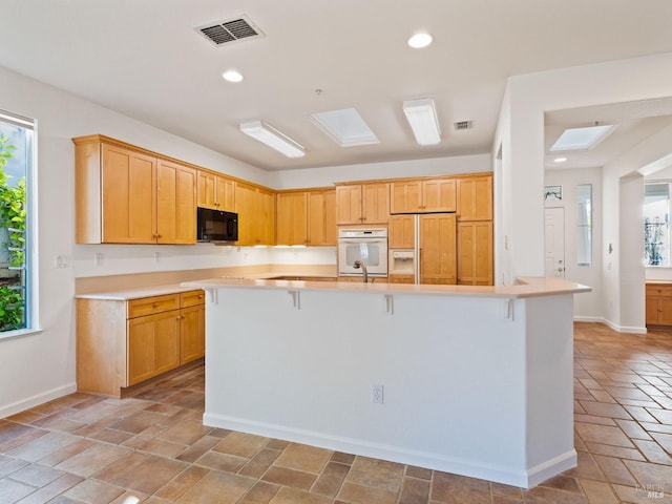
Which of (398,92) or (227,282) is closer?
(227,282)

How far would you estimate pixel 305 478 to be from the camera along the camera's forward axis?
2.15 metres

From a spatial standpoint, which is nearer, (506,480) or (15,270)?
(506,480)

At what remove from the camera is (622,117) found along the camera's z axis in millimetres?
3080

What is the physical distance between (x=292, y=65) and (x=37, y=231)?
104 inches

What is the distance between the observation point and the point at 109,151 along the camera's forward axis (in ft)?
11.5

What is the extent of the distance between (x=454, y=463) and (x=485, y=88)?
3.07 meters

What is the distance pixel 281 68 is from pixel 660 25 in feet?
8.71

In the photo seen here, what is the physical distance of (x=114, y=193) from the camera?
11.7 ft

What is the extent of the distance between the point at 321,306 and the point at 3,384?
2.74 m

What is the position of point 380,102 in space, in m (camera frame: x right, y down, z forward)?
(0.45, -1.52, 3.68)

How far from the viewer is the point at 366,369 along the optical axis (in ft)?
7.89

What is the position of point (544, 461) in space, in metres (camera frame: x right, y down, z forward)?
(1.24, 1.24, 2.15)

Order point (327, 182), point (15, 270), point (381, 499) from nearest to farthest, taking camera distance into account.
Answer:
point (381, 499), point (15, 270), point (327, 182)

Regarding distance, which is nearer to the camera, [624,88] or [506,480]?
[506,480]

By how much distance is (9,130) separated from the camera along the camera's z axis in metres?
3.13

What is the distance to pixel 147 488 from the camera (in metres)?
2.07

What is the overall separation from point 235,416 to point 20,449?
4.66 feet

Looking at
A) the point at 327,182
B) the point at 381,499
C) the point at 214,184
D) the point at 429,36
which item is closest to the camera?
the point at 381,499

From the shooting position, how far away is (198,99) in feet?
11.7

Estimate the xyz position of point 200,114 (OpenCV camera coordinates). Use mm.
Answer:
(-1480, -1492, 3951)

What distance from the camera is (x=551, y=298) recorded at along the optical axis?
2.21m

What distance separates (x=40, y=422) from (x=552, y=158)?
696 cm
